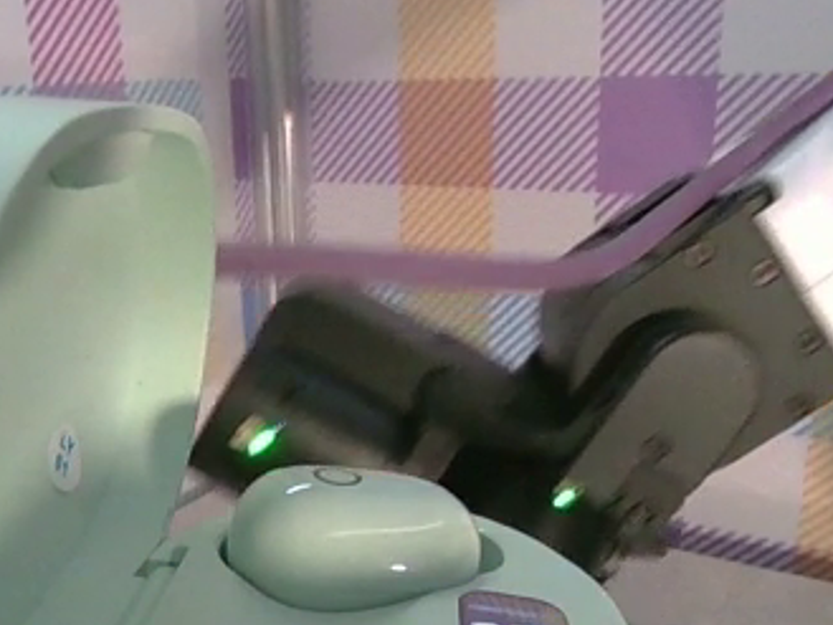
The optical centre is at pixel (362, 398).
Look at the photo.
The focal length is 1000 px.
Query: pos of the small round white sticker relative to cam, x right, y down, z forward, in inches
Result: (-1.0, 0.2, 3.2)
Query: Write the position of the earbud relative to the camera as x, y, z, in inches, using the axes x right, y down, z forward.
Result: (-0.1, 0.4, 3.0)
